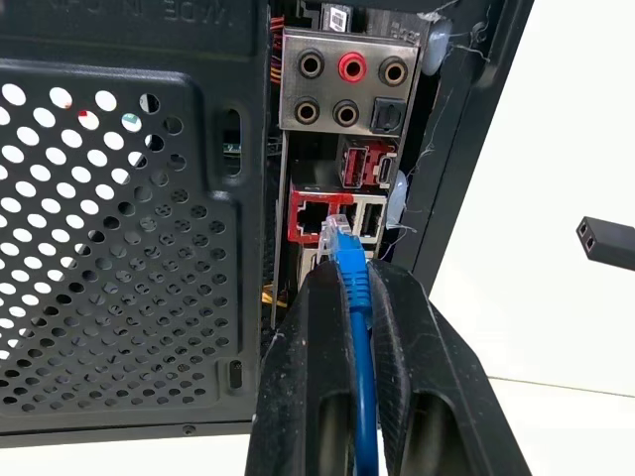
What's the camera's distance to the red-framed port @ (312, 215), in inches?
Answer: Somewhere near 5.2 in.
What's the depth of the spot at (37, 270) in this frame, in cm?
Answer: Depth: 12.9 cm.
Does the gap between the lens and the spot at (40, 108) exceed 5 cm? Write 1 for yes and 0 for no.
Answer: 1
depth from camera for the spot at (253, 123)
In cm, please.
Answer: Estimated at 11.2 cm.
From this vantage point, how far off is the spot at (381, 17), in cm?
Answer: The camera is 11.9 cm from the spot at (381, 17).
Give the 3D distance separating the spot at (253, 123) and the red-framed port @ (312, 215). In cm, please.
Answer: About 3.6 cm apart.
